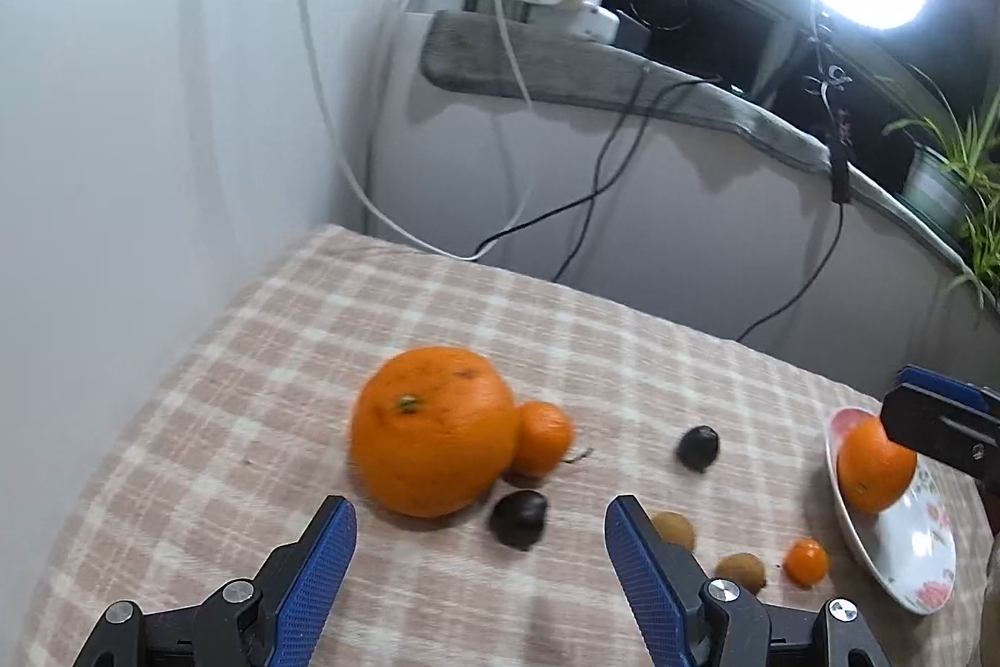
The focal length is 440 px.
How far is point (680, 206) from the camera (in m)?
0.409
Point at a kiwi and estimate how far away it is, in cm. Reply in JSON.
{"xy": [743, 569], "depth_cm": 16.7}
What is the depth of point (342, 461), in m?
0.200
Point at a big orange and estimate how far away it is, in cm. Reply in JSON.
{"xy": [435, 416], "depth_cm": 16.3}
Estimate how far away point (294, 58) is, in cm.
22.5
